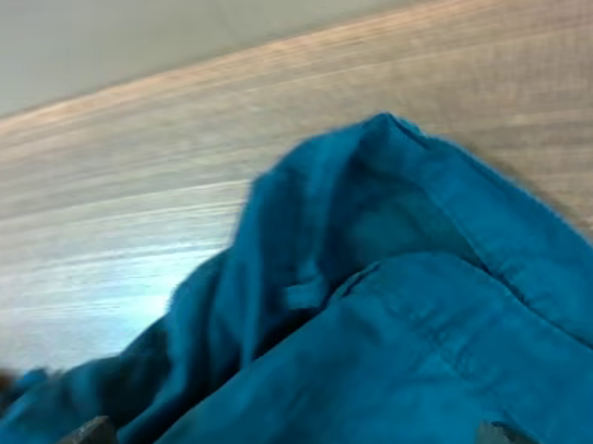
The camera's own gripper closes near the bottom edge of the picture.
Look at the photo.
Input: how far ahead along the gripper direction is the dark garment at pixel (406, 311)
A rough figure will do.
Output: ~123 mm
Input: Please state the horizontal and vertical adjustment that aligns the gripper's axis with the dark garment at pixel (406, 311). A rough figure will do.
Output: 45 mm right and 42 mm down
